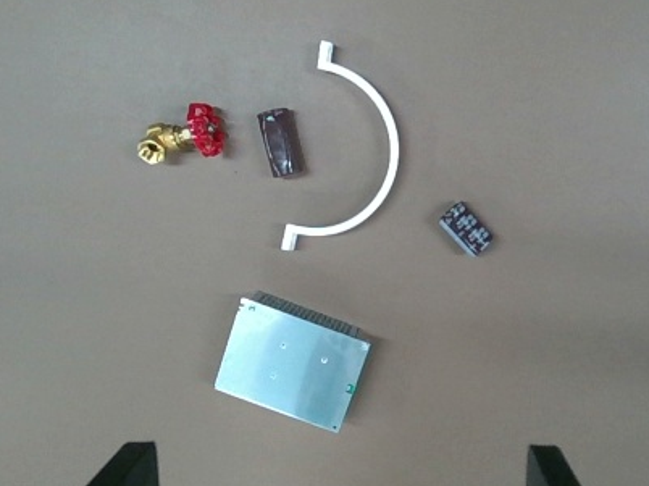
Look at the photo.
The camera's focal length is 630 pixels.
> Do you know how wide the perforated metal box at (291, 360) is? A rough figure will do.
129 millimeters.
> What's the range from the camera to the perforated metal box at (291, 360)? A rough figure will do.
604 millimeters.
